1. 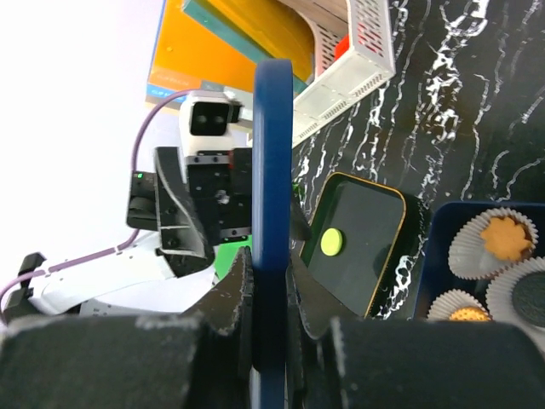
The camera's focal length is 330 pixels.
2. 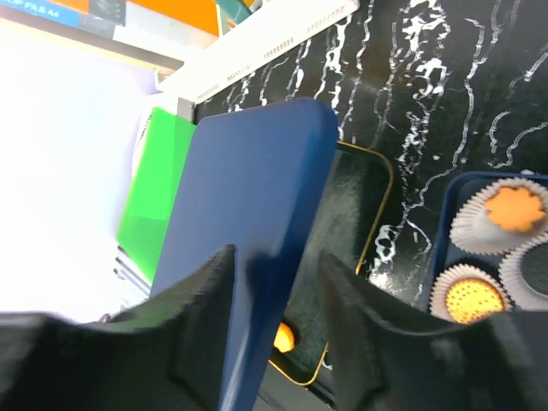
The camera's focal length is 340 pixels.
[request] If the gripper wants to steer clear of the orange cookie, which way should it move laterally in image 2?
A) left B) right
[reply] A) left
